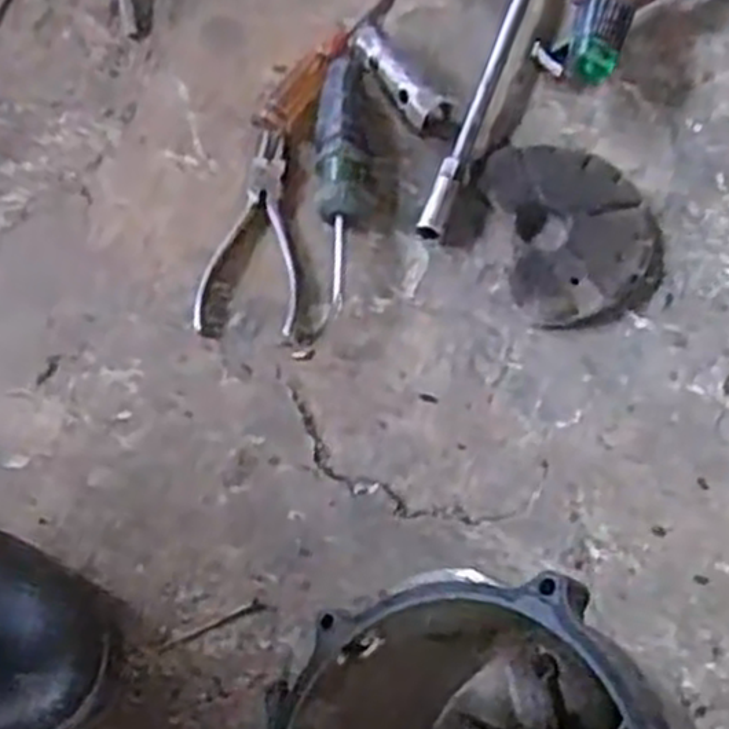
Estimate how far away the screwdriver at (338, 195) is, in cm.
56.4
